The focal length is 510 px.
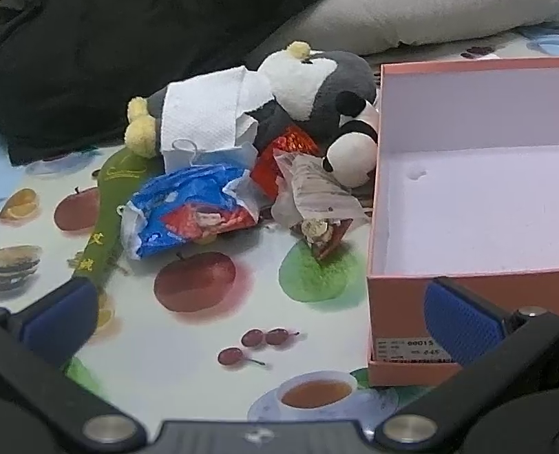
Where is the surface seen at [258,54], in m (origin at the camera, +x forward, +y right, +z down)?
(0.759, -0.032, -0.266)

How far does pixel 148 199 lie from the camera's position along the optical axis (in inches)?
21.30

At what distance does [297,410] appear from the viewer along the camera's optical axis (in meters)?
0.376

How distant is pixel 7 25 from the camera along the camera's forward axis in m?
0.723

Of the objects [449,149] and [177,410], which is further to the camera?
[449,149]

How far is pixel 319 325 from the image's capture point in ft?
1.454

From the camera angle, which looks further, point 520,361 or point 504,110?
point 504,110

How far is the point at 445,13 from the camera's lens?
30.01 inches

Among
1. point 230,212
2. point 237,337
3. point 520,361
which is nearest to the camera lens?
point 520,361

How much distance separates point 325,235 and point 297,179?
70 mm

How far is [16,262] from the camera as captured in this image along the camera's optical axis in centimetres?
56.8

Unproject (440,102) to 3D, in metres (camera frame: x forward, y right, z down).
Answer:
(0.568, 0.190, -0.143)

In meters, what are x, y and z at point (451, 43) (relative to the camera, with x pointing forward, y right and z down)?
(0.839, 0.312, -0.322)

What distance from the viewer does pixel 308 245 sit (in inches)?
20.83

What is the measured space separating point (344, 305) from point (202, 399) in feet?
0.492

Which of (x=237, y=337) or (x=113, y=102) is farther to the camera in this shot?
(x=113, y=102)

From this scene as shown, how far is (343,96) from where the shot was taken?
57.1 centimetres

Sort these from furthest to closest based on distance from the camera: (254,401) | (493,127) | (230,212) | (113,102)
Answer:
(113,102), (493,127), (230,212), (254,401)

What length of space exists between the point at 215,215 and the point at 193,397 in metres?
0.193

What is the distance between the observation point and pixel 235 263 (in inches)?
20.64

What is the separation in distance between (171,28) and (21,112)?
281mm

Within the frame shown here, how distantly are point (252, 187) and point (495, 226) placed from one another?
10.31 inches

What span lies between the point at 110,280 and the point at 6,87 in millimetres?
428
